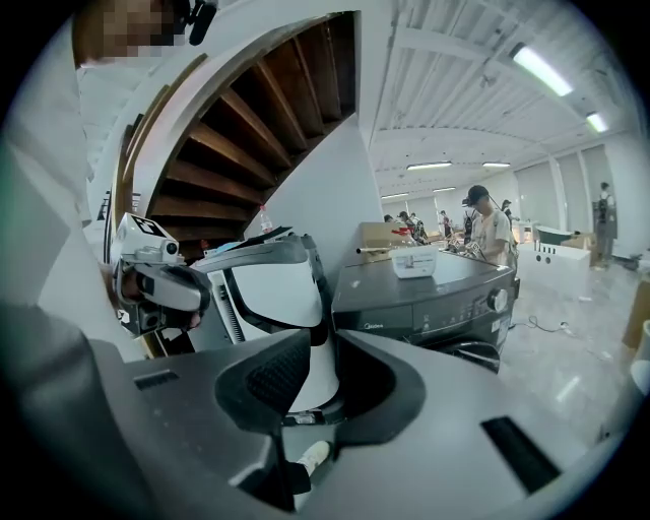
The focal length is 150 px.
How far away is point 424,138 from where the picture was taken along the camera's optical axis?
2.185 meters

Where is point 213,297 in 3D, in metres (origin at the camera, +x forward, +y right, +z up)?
(0.508, -0.438, -0.158)

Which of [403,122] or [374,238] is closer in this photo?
[374,238]

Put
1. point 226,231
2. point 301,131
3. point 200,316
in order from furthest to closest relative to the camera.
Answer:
point 226,231 > point 301,131 > point 200,316

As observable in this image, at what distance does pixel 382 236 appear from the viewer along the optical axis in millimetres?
1600

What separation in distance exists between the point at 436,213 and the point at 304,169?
4.351 metres

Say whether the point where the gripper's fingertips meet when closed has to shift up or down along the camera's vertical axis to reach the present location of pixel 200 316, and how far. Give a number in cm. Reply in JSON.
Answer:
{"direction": "down", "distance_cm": 2.7}

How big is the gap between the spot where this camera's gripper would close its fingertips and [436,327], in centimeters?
39.6

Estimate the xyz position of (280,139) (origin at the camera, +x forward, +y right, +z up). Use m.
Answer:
(1.261, -0.448, 1.157)

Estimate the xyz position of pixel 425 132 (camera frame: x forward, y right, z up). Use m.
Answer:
(2.049, 1.819, 2.285)

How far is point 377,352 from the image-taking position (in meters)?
0.068

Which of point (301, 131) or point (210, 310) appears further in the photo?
point (301, 131)

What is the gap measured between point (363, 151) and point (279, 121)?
103.2 cm

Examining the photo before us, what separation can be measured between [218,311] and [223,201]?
1.253m

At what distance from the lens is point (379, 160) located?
10.223 ft

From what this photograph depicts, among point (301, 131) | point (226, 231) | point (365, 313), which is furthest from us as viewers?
point (226, 231)

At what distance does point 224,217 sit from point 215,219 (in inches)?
4.79

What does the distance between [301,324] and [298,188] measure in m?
1.579

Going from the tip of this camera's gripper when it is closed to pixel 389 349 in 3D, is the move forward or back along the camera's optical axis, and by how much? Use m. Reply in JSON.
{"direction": "back", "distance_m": 0.037}

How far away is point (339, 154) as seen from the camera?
1.617 metres

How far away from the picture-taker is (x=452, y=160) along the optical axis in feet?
10.121

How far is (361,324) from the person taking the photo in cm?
37.4

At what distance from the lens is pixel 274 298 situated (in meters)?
0.554

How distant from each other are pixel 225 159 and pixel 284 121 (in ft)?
1.936

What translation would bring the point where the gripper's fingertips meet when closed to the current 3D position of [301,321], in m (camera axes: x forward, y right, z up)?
(0.484, -0.095, -0.212)

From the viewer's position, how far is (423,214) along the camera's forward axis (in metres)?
4.064
